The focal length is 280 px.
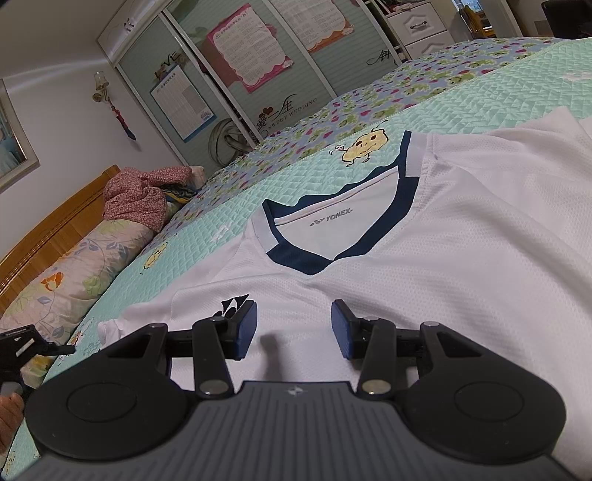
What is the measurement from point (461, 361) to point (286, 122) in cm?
217.9

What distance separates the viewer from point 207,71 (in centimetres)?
184.6

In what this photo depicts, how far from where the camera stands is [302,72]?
5.721ft

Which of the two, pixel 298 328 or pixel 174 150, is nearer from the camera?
pixel 298 328

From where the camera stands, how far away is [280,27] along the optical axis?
5.085ft

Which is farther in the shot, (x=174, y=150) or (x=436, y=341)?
(x=174, y=150)

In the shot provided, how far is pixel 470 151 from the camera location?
0.21 m

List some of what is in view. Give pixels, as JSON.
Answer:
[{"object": "crumpled pink flowered garment", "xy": [141, 192]}, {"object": "green quilted bedspread", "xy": [200, 241]}, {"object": "navy V-neck collar", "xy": [296, 259]}, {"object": "wooden headboard", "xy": [48, 229]}, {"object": "floral pillow", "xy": [74, 266]}]

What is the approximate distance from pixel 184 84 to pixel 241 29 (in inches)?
28.17

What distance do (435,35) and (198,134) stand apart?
2.12 m

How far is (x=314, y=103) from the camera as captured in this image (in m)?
1.87

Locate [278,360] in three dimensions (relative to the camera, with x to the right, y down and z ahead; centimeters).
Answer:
(-1.2, 6.6, 14.9)

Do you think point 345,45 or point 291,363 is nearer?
point 291,363

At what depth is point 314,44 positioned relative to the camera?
1604 millimetres

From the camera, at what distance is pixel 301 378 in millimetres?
132

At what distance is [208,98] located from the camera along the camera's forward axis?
2.00 m

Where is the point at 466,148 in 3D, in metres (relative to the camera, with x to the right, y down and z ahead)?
(0.160, -0.093, 0.217)

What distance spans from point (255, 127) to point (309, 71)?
2.085 ft
